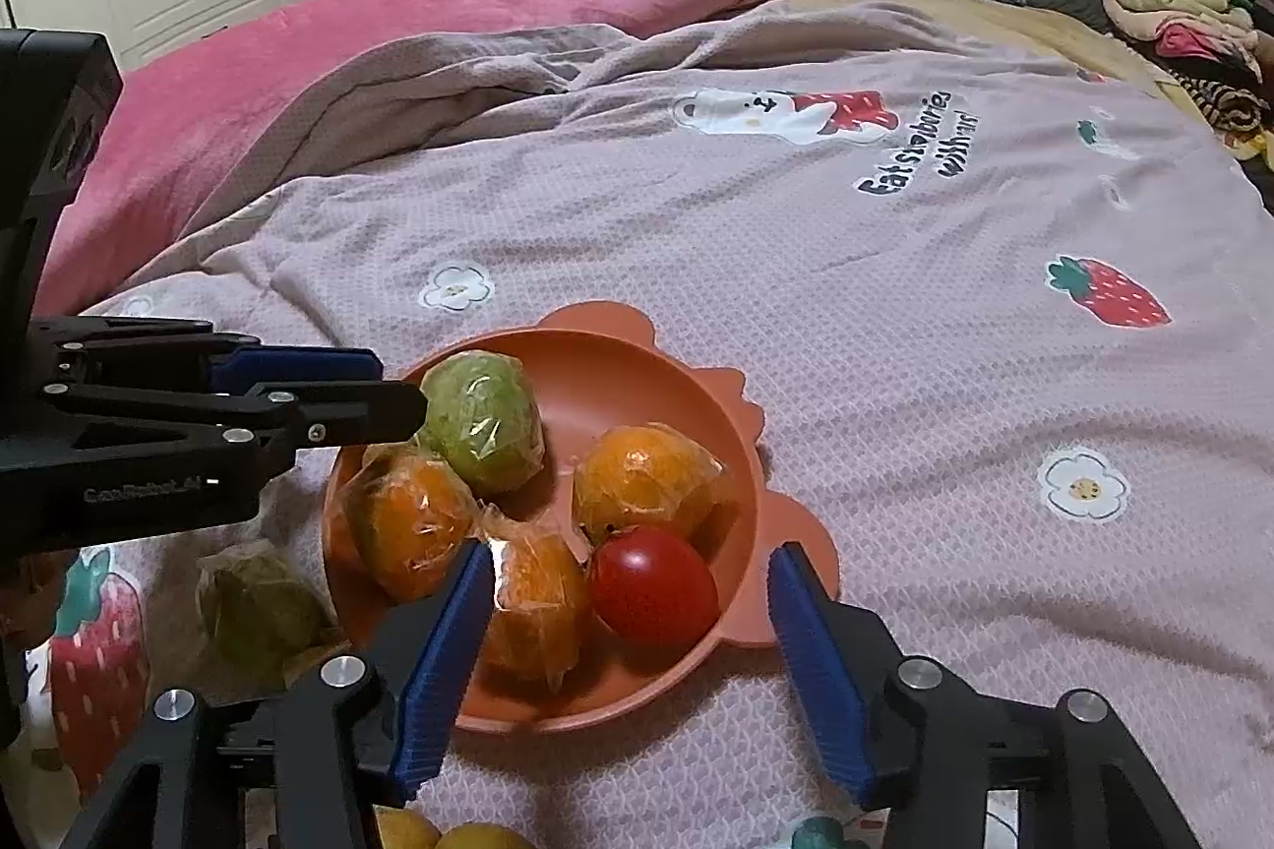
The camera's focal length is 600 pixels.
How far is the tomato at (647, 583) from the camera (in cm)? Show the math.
True span ≈ 3.2 cm
Opposite edges: (609, 540), (698, 640)
Span in the image = √((698 − 609)² + (640 − 540)²) = 134 px
Distance from the camera = focal length × true span / span in the image = 600 × 3.2 / 134 = 14.3 cm
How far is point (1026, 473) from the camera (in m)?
0.17
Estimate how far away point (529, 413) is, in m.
0.19
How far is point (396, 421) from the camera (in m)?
0.17
